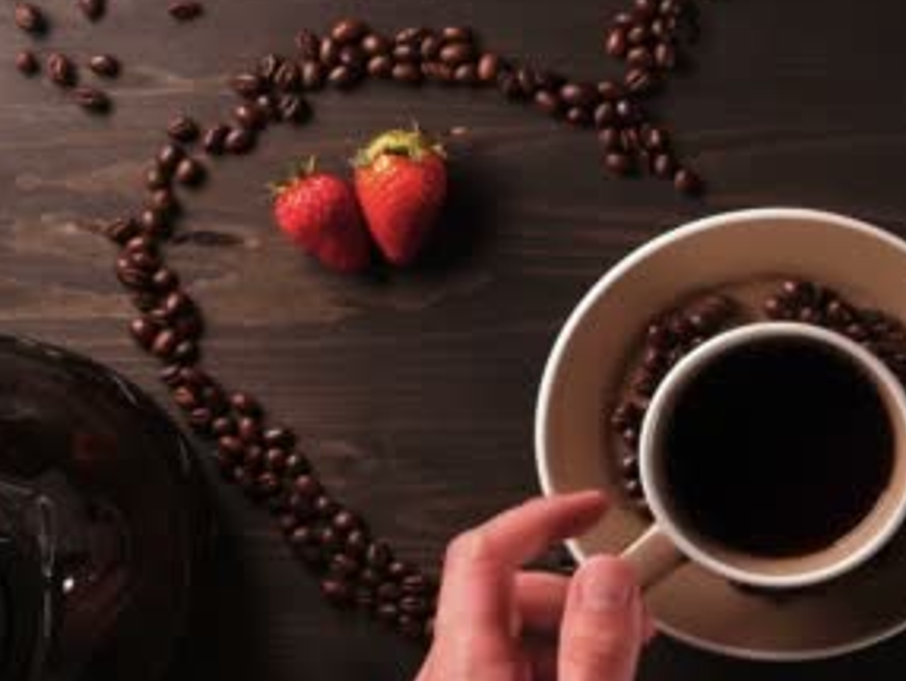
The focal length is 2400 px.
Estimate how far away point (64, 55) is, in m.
0.83
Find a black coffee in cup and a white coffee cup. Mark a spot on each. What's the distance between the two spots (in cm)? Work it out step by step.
Black coffee in cup: pixel (777, 448), depth ~ 74.8 cm
White coffee cup: pixel (742, 562), depth ~ 73.1 cm
Offset across the image ~ 3.6 cm
Depth offset = 74.8 - 73.1 = 1.7 cm
Total distance = sqrt(offset across the image**2 + depth offset**2) = sqrt(3.6**2 + 1.7**2) = 4.0 cm
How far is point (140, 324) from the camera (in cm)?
82.0
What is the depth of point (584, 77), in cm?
82.9
